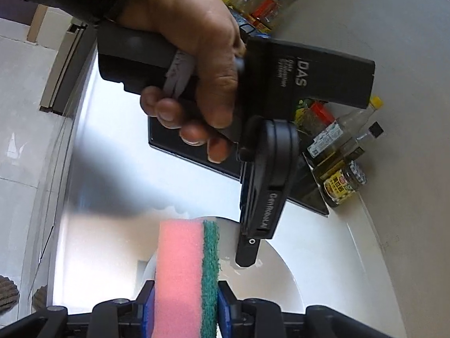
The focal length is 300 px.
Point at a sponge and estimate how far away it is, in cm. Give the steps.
Location: (186, 275)
Opposite edges: (155, 282), (217, 286)
Apparent size = √((217 − 155)² + (286 − 282)²) = 62 px
Real size ≈ 2.7 cm
Distance from the camera = focal length × real size ÷ apparent size = 300 × 2.7 ÷ 62 = 13.1 cm
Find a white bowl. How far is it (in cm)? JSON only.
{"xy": [268, 280], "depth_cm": 27.9}
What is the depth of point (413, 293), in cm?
44.8
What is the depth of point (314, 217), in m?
0.540
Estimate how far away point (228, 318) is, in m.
0.100
